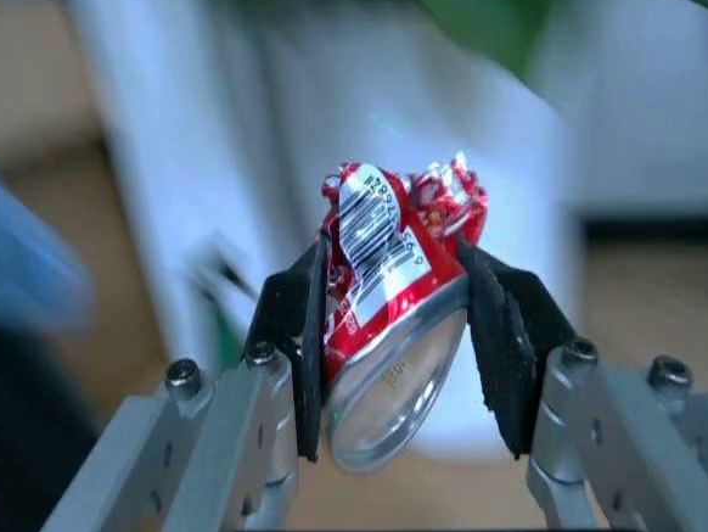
1. Please identify which of the point at [516, 102] and the point at [478, 414] is nearest the camera. Answer in a sentence.
Between the point at [516, 102] and the point at [478, 414], the lens is nearest to the point at [516, 102].
2. Estimate, in the real 3D scene, the distance from the point at [516, 102] to the point at [478, 414]. In inches, please. Answer in a sentence.
The real-world distance between the point at [516, 102] and the point at [478, 414] is approximately 11.3 inches.
3. in the picture how much farther away the point at [23, 122] is than the point at [413, 264]
In inches, please. Answer in a sentence.
The point at [23, 122] is more remote from the camera than the point at [413, 264] by 17.5 inches.
4. Depth reading at the point at [512, 40], in inches? Answer in a sentence.
The range from the camera to the point at [512, 40] is 11.4 inches.
5. I need to know which of the point at [28, 65] and the point at [399, 99] is farther from the camera. Answer in a sentence.
Of the point at [28, 65] and the point at [399, 99], the one sitting further away is the point at [28, 65].
